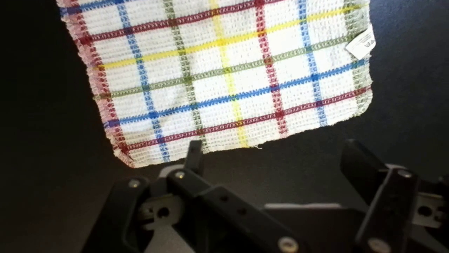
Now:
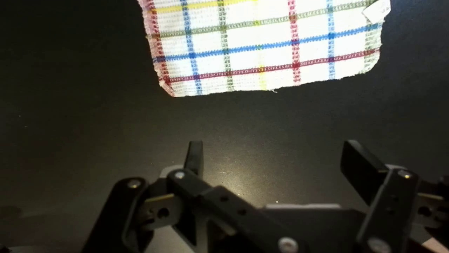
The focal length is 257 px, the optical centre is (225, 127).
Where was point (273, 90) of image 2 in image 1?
[257, 147]
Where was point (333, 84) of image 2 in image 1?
[326, 131]
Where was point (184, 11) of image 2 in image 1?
[139, 64]
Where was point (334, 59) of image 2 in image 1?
[322, 103]
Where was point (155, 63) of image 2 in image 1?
[107, 128]
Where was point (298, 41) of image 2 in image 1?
[278, 87]
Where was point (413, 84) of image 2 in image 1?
[416, 123]
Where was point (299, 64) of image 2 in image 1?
[283, 112]
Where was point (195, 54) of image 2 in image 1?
[156, 114]
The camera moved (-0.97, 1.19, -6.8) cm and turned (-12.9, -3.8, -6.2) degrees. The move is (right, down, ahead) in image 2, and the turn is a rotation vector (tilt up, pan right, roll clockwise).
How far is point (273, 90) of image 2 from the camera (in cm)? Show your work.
Same point in image 1: (257, 147)
Lens distortion: small
Corrected for the turn = (257, 147) rotated by (12.9, 3.8, 6.2) degrees = (276, 93)
Disparity in x = 276 - 273 = 3 px, too small to triangulate
Estimated depth ≈ 35.0 cm
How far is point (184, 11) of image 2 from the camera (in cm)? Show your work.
Same point in image 1: (139, 64)
Lens distortion: small
Corrected for the turn = (139, 64) rotated by (12.9, 3.8, 6.2) degrees = (162, -9)
Disparity in x = 162 - 184 = -22 px
Pixels from centre = 162 - 225 = -63 px
Depth = (focal length × move right - pixels from centre × move ahead) / disparity = (257 × (-0.97) - (-63) × (-6.8)) / (-22) = (-249.29 - 428.4) / (-22) = -677.69 / (-22) = 30.8 cm
